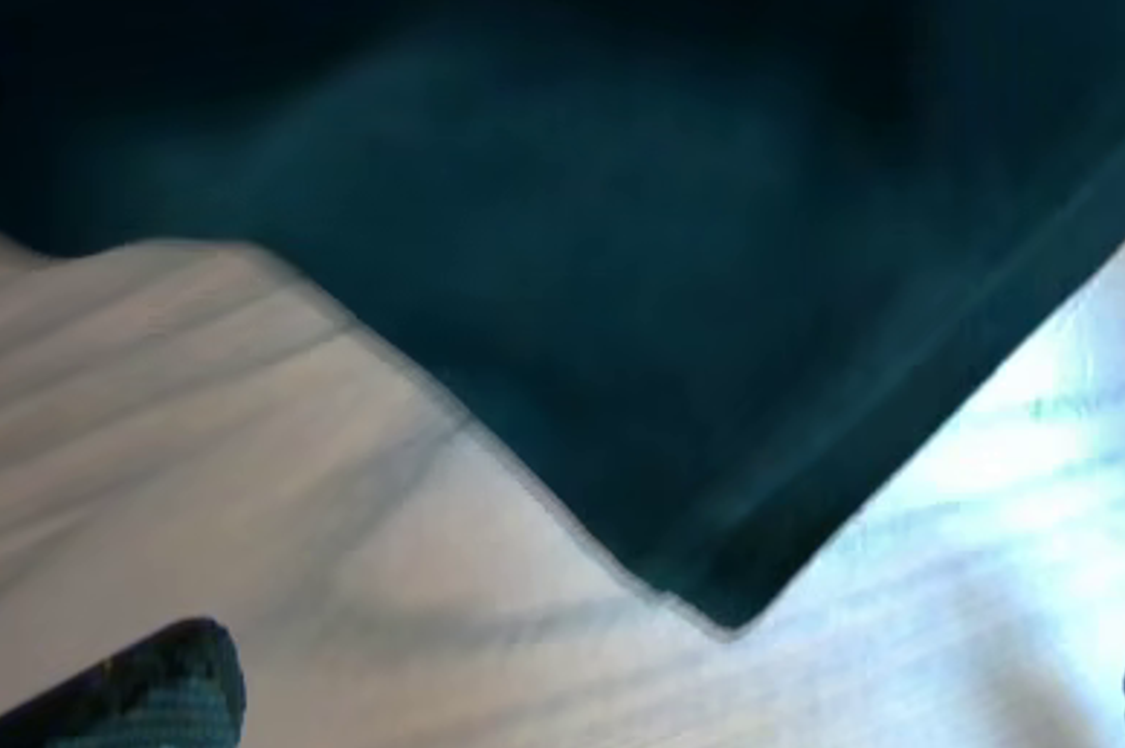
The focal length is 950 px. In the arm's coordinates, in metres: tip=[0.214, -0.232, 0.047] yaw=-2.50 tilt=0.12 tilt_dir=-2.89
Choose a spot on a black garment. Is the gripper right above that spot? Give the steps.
Black garment: at (697, 97)
Where the gripper would land: (643, 373)
Offset right in the image ~ 0.007 m
Offset up in the image ~ 0.043 m
Image right, in the arm's axes = (cos(yaw), sin(yaw)) = (cos(-2.50), sin(-2.50)) = (-0.801, -0.598)
Image up, in the arm's axes = (-sin(yaw), cos(yaw)) = (0.598, -0.801)
Move = offset right * image right + offset up * image up = 0.007 * (-0.801, -0.598) + 0.043 * (0.598, -0.801) = (0.020, -0.039) m
Target = tip + move = (0.214, -0.232) + (0.020, -0.039) = (0.234, -0.271) m
Distance to move = sqrt(0.020**2 + (-0.039)**2) = 0.044 m
Lined up (within 0.02 m)? 0.044 >= 0.02, so no
